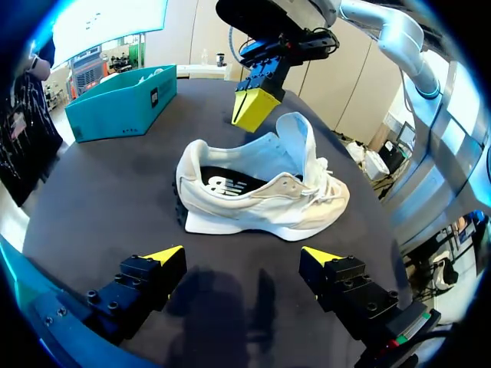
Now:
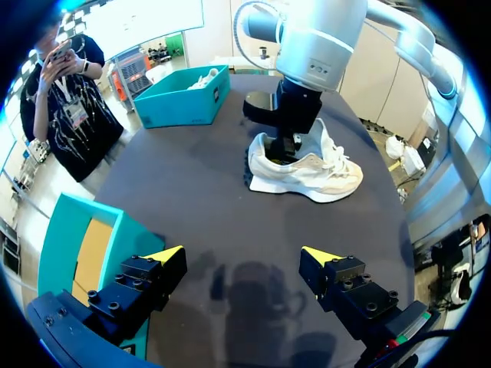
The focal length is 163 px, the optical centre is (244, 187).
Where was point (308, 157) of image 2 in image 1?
[279, 180]
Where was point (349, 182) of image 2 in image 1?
[334, 208]
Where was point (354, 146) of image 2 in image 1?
[325, 155]
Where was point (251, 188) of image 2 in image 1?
[187, 229]
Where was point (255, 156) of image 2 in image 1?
[185, 182]
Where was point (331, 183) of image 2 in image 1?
[312, 214]
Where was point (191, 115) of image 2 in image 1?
[122, 123]
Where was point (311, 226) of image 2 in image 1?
[285, 278]
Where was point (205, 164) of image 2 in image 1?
[128, 191]
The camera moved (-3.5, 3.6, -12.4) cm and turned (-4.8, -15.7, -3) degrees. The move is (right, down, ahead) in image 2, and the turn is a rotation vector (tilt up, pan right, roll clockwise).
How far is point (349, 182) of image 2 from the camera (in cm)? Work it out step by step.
Match in image 1: (334, 208)
Lens distortion: too large to triangulate
Depth: about 30.5 cm
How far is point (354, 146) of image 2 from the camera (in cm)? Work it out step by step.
Match in image 1: (325, 155)
Lens distortion: too large to triangulate
Depth: about 46.1 cm
